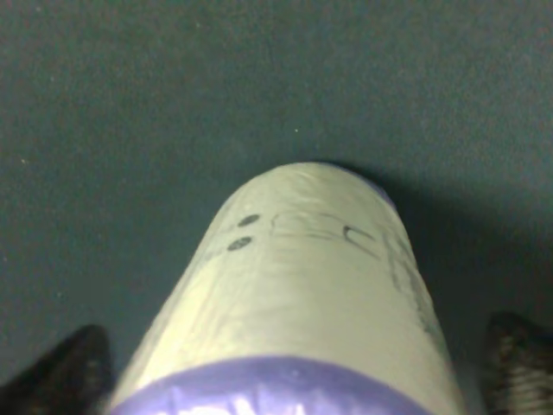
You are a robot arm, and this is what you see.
how far between the point at (x=495, y=271) and the point at (x=10, y=275)
In centimetres, please. Answer in JSON. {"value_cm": 18.4}
i need the depth for the point at (x=328, y=120)
In centimetres, please. Answer in JSON. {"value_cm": 17.4}
Give an estimate of the distance between the point at (x=352, y=153) and the point at (x=328, y=120). In centimetres, please. Answer in JSON. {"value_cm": 1.4}
Quick one: depth of the point at (x=495, y=271)? In centimetres, please. Answer in JSON. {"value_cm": 18.7}
Which is nearest the camera out of the point at (x=514, y=156) and the point at (x=10, y=275)? Answer in JSON. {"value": "point at (x=514, y=156)"}
